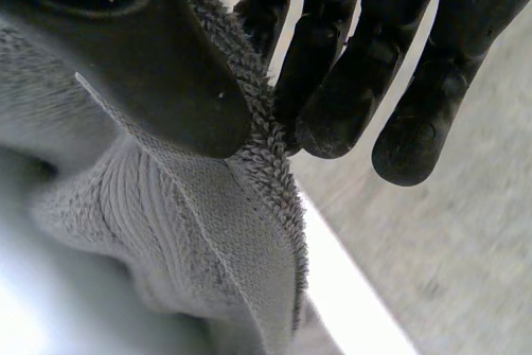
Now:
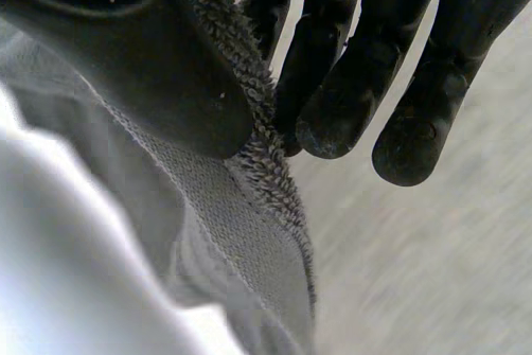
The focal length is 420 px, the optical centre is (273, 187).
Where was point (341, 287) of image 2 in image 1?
[467, 229]
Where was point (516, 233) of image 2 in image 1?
out of view
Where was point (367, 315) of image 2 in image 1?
[491, 259]
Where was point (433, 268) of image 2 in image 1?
out of view
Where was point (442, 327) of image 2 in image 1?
out of view
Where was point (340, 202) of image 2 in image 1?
[478, 145]
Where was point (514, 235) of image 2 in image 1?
out of view
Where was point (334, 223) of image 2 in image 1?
[468, 165]
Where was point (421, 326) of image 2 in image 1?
out of view
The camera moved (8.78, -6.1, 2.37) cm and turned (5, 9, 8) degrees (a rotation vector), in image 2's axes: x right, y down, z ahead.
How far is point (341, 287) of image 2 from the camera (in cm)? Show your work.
Match in image 1: (467, 229)
Lens distortion: small
Without the rotation = (467, 229) rotated by (-5, -9, -8) degrees = (400, 241)
Disparity in x = 400 - 341 = 59 px
Pixels from centre = 400 - 273 = 127 px
Depth = (focal length * move right - pixels from centre * move ahead) / disparity = (420 * 8.78 - 127 * 2.37) / 59 = (3687.6 - 300.99) / 59 = 3386.61 / 59 = 57.4 cm
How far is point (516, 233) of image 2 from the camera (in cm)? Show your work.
Match in image 1: out of view, so can't triangulate
Depth by eye ≈ 48.5 cm
